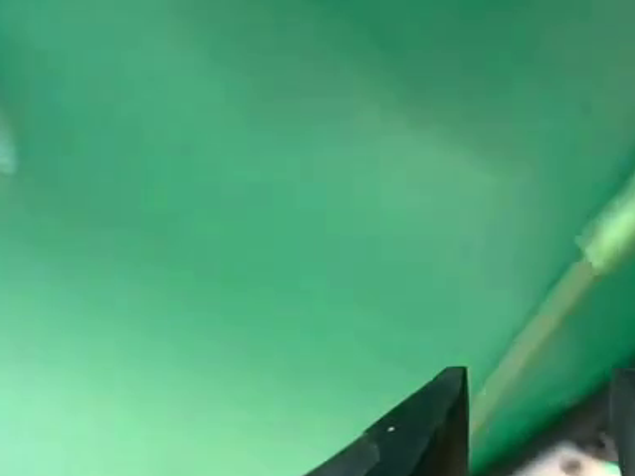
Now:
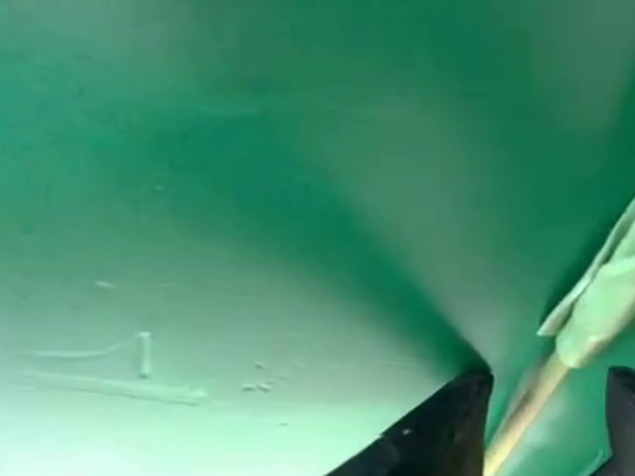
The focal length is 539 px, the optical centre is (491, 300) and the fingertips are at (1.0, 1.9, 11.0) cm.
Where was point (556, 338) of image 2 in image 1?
[584, 250]
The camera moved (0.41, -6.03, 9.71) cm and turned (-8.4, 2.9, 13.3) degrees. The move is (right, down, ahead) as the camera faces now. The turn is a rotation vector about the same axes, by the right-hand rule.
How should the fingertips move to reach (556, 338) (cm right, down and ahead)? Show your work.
Match in image 1: (584, 250)
Lens distortion: small
With the camera's turn undone = (584, 250) rotated by (8.4, -2.9, -13.3) degrees = (535, 152)
Shift in y = 152 - 338 = -186 px
Pixels from centre = 152 - 300 = -148 px
Depth = (focal length * move down - pixels from centre * move ahead) / shift = (539 * (-6.03) - (-148) * 9.71) / (-186) = (-3250.17 - (-1437.08)) / (-186) = -1813.09 / (-186) = 9.7 cm
Right of the camera = (x - centre x) * depth / focal length = (556 - 491) * 9.7 / 539 = 1.2 cm
Down from the camera = (y - centre y) * depth / focal length = (338 - 300) * 9.7 / 539 = 0.7 cm
Offset = (right, down, depth) - fingertips = (1.2, 0.7, 9.7) - (1.0, 1.9, 11.0) = (0.2, -1.2, -1.3) cm
Is that point where the fingertips would close? maybe
